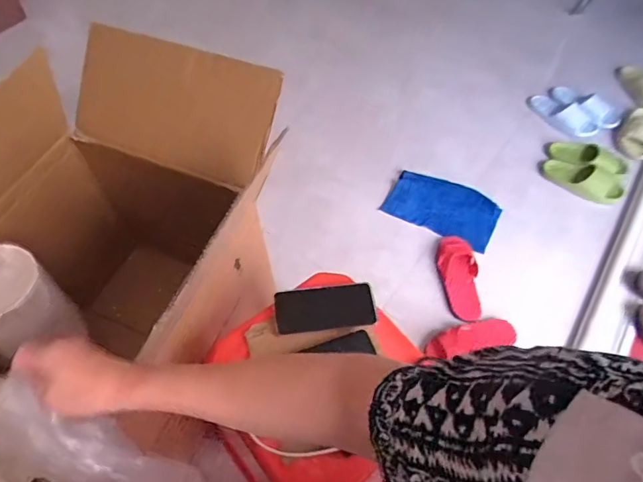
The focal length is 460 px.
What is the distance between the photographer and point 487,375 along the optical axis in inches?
10.69

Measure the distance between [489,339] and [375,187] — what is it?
24.99 inches

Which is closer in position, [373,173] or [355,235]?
[355,235]

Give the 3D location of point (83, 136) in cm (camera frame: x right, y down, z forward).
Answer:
(-52.6, -23.2, 98.9)

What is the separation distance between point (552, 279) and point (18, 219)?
4.609 feet

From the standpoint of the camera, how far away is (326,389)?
399 millimetres

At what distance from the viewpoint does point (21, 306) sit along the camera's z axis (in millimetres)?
777

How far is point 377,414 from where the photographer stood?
0.336 metres

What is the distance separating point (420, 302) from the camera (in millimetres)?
1295

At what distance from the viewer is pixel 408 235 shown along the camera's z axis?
4.553 feet

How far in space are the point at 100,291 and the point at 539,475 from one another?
1.149 metres

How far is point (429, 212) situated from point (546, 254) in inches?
14.59

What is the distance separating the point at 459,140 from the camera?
66.89 inches

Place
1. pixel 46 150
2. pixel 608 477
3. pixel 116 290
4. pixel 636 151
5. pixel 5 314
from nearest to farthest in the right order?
pixel 608 477 < pixel 5 314 < pixel 46 150 < pixel 116 290 < pixel 636 151

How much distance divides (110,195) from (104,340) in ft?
1.266

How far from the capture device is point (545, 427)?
0.704 ft

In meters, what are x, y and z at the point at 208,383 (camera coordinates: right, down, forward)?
(-0.105, 0.131, 0.417)

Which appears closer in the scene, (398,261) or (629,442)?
(629,442)

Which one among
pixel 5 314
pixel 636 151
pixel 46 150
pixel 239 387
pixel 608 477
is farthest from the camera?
pixel 636 151

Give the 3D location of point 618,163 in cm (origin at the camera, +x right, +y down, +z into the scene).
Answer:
(95.9, -25.0, 151.7)

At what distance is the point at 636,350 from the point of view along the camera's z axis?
1.199 metres

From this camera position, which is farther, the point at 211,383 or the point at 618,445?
the point at 211,383

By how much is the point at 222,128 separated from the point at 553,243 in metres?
1.093
